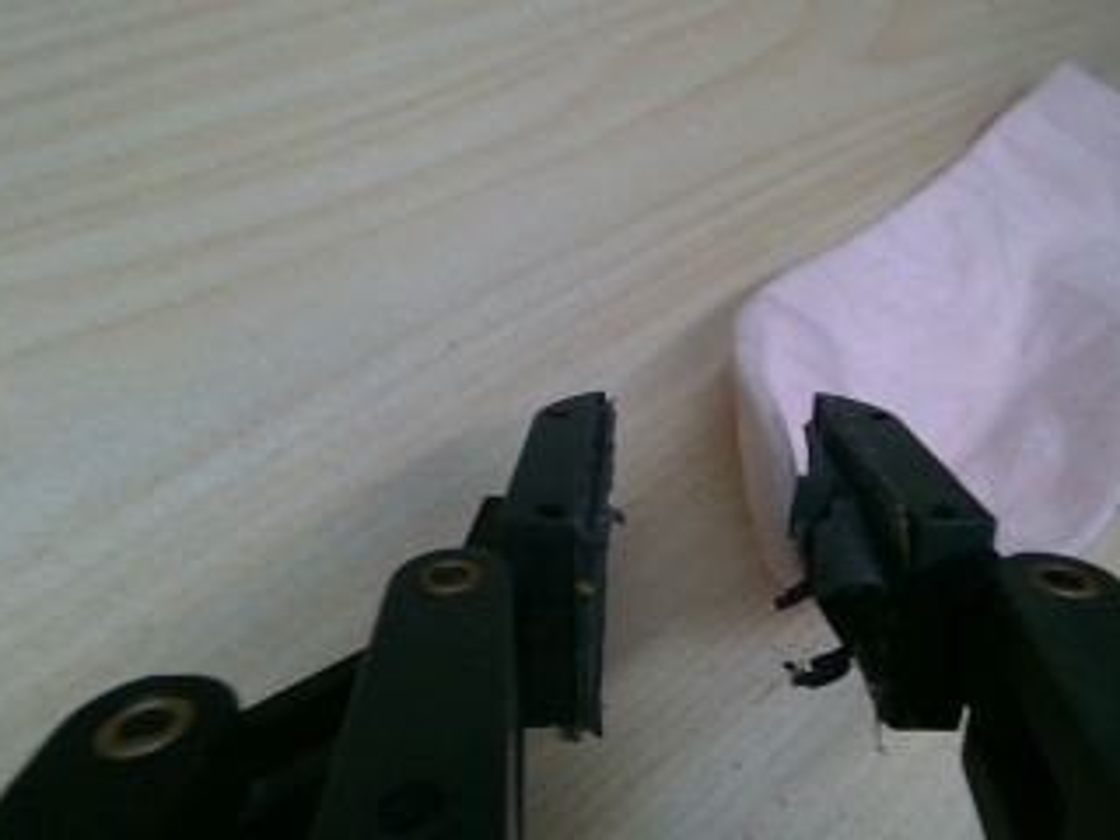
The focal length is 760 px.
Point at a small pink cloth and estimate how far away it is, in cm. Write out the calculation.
Position in the image: (1034, 316)
Edge pixels: (883, 220), (1107, 520)
Apparent size = sqrt((1107 - 883)^2 + (520 - 220)^2) = 374 px
Actual size: about 7.7 cm
Distance = focal length * actual size / apparent size = 760 * 7.7 / 374 = 15.6 cm
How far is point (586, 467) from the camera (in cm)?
8.3
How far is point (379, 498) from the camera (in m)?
0.118
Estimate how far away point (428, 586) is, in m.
0.068
